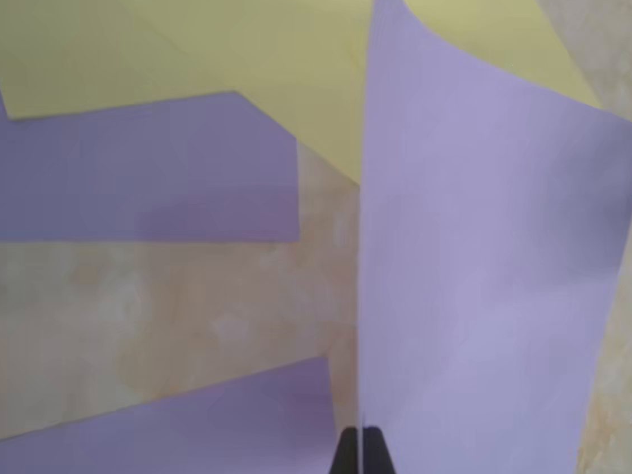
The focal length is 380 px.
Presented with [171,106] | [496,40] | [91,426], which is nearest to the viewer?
[91,426]

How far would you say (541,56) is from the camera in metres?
0.31

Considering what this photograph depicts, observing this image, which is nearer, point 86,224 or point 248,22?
point 86,224

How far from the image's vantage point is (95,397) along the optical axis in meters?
0.19

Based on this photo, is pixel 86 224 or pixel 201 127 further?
pixel 201 127

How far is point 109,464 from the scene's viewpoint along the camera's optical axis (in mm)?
185

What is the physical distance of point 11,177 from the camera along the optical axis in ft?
0.61

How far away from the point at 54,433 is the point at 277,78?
19.7cm

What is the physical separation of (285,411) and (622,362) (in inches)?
12.15

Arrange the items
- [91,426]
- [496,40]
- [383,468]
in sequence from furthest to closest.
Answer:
[496,40] → [91,426] → [383,468]

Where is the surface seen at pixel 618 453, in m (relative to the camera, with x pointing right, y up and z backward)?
(0.262, -0.176, -0.296)

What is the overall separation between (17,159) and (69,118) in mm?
27

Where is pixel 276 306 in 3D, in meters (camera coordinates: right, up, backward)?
(-0.021, -0.036, -0.216)

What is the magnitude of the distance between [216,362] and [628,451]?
35.8 cm

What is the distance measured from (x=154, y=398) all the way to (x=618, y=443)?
1.203 ft

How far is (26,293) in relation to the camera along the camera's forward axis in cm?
18.3

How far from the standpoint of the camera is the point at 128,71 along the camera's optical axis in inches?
8.07

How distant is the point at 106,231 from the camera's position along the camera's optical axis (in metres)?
0.19

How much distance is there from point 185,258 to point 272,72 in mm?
112

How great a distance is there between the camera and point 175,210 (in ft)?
0.67

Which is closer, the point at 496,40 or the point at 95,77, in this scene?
the point at 95,77

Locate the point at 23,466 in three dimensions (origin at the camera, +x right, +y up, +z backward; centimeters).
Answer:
(-12.0, -9.0, -17.6)

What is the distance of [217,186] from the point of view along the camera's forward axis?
0.698ft
